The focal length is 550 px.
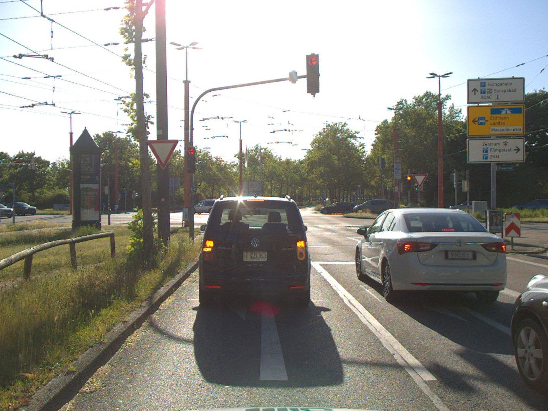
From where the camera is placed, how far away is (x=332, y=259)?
15647mm

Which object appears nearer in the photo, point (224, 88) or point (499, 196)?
point (224, 88)

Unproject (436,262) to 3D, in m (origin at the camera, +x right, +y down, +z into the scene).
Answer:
(2.42, 0.81, 8.30)

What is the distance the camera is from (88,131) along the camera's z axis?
1187 inches

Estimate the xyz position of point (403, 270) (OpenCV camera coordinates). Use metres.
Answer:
(1.97, 0.94, 8.49)

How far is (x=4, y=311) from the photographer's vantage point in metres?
5.49

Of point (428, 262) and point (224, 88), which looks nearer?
point (428, 262)

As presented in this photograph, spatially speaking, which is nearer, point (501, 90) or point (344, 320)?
point (344, 320)

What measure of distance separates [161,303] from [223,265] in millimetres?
1080

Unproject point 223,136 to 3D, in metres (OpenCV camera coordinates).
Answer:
(-2.96, -3.88, 32.54)

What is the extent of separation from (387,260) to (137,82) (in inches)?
260

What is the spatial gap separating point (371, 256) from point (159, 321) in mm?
4760

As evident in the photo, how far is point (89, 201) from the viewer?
29549mm

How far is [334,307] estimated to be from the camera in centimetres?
843

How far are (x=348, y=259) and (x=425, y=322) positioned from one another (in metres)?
8.19

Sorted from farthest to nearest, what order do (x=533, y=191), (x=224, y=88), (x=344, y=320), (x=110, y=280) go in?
(x=533, y=191)
(x=224, y=88)
(x=110, y=280)
(x=344, y=320)

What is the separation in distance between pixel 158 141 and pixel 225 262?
7226 millimetres

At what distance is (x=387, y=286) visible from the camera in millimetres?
9287

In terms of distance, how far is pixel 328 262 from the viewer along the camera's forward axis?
14.7 metres

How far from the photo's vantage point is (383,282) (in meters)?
9.50

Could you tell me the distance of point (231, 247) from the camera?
7.99m

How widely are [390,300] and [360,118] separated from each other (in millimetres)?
26720

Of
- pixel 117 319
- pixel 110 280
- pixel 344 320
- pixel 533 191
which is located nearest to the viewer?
pixel 117 319
